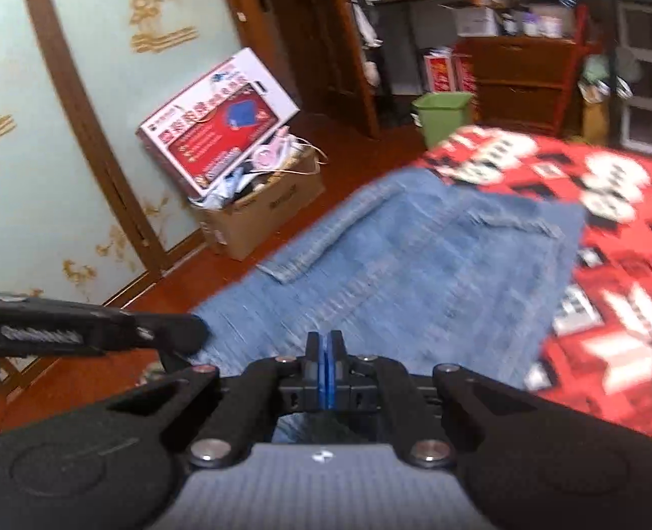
Prompt: What depth would a depth sensor at the camera report for the point at [222, 88]?
Response: Around 47 in

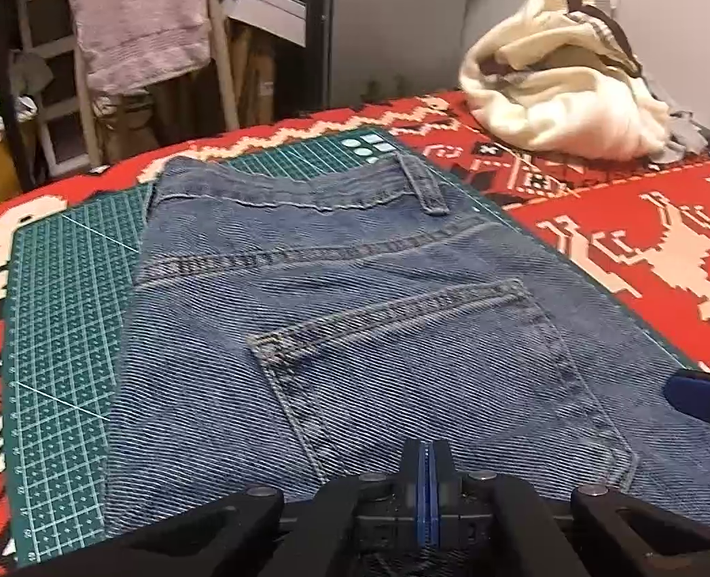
Prompt: What depth would a depth sensor at the camera report for the green cutting mat at [58, 339]?
Response: Around 9 in

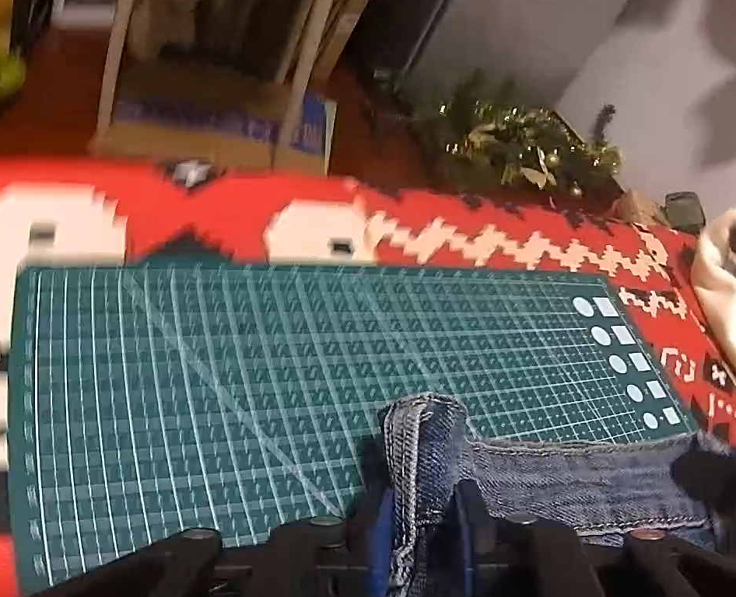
Prompt: What depth would a depth sensor at the camera report for the jeans at [575, 479]?
Response: Around 8 in

